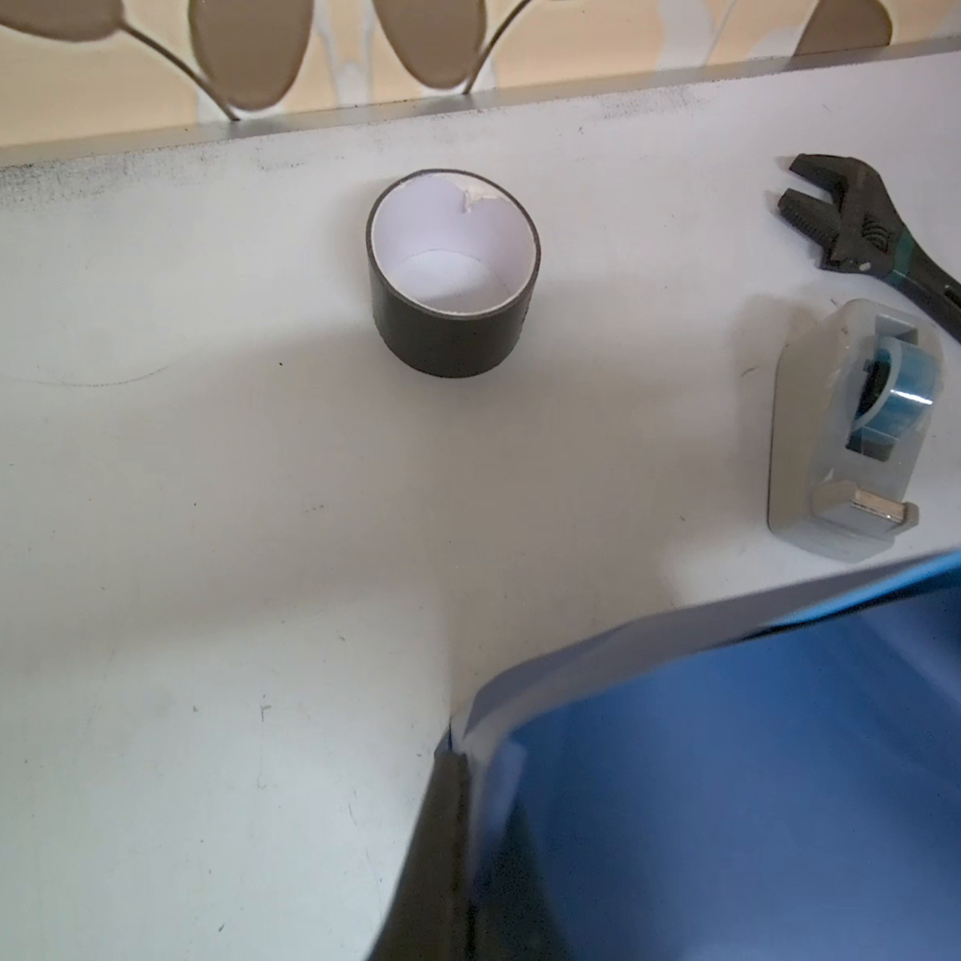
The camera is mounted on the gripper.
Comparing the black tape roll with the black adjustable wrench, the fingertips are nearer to the black tape roll.
